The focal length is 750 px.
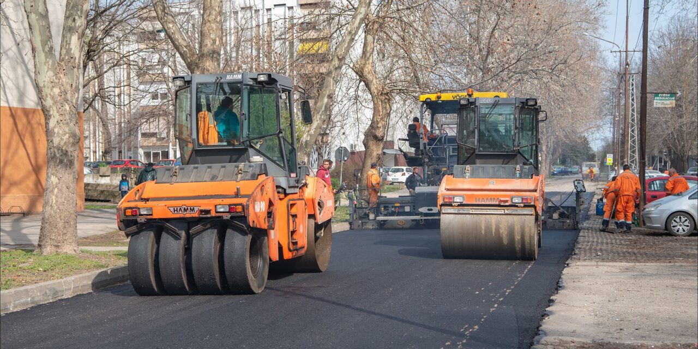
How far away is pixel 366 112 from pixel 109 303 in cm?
4553

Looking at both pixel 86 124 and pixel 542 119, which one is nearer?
pixel 542 119

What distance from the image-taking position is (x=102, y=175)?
3300 centimetres

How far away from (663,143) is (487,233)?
57.0m

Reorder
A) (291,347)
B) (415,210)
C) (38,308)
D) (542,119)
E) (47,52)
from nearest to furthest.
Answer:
(291,347) < (38,308) < (47,52) < (542,119) < (415,210)

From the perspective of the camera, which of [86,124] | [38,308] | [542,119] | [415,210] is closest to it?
[38,308]

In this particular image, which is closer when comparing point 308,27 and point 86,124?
point 308,27

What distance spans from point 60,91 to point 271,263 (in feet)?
14.8

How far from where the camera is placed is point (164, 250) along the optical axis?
8859 mm

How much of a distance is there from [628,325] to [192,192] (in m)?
4.95

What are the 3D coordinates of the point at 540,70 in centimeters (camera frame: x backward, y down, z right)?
(-2530, -348, 643)

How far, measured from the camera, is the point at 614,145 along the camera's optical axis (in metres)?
69.2

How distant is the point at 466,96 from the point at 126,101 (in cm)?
4602

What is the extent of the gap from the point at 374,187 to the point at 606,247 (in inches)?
281

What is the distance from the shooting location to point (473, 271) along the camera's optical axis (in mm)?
11289

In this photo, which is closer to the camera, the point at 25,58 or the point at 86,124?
the point at 25,58

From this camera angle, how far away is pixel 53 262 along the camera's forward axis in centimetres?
1125

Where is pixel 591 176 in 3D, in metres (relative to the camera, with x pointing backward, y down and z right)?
(-69.50, 0.18, 22.33)

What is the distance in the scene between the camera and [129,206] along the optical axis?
885cm

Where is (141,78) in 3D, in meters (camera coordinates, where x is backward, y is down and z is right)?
(-40.53, -5.14, -11.15)

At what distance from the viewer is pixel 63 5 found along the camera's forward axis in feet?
72.3

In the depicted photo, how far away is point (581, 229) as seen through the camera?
19594 millimetres

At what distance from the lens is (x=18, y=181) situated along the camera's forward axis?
818 inches
